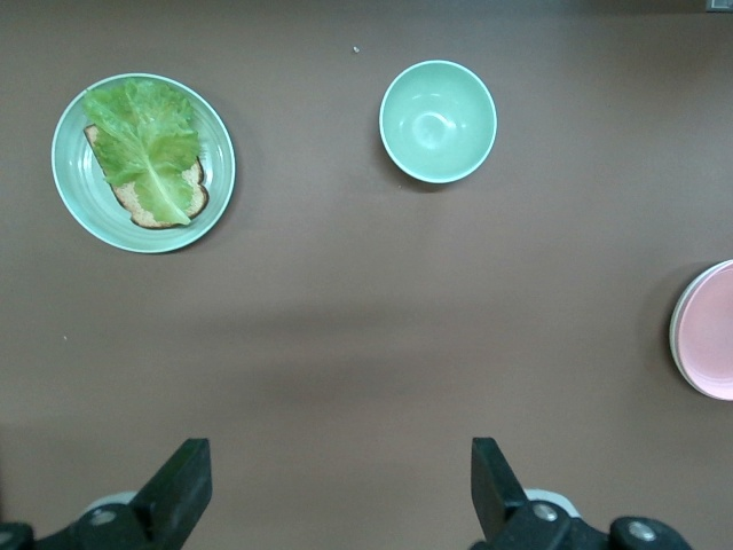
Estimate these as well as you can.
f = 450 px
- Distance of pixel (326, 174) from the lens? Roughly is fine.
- 54 cm
